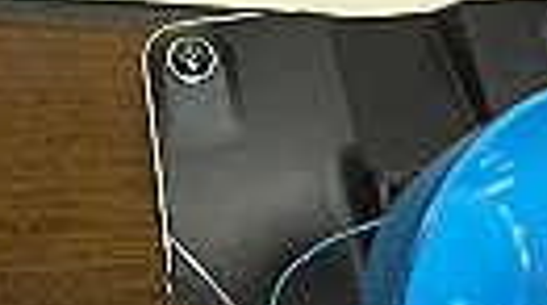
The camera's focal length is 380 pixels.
further back: the blue bowl near (532, 223) or pixel (281, 148) = pixel (281, 148)
pixel (306, 282) depth value (m) = 0.39
relative depth pixel (298, 119) wrt pixel (248, 298) (m) = 0.07
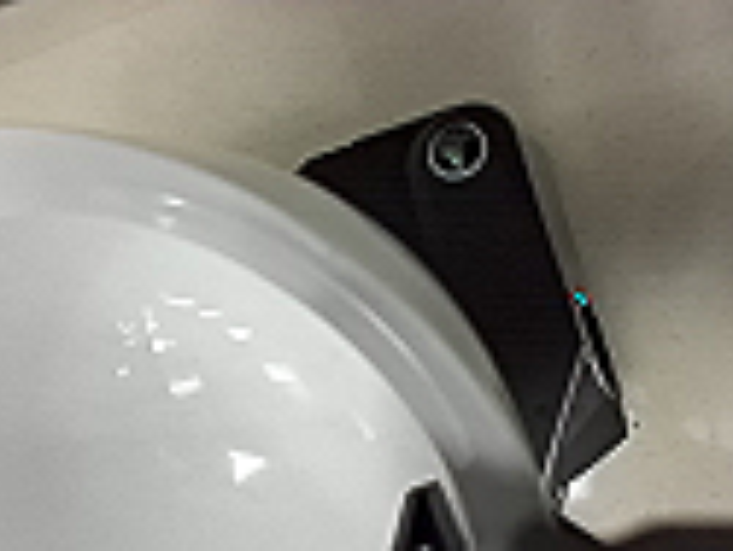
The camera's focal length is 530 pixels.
further back: pixel (460, 225) or pixel (325, 337) = pixel (460, 225)
pixel (542, 454) depth value (m) = 0.47
relative depth pixel (255, 131) wrt pixel (694, 73) (m) = 0.15
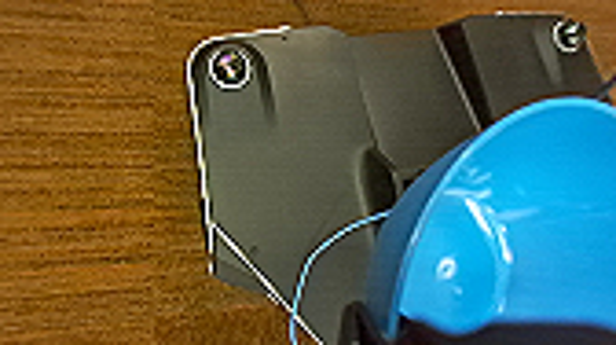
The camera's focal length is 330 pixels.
further back: pixel (251, 133) or pixel (489, 306) = pixel (251, 133)
the bright blue bowl near (515, 229) depth value (m) = 0.18
relative depth pixel (31, 170) wrt pixel (408, 299) (m) = 0.47
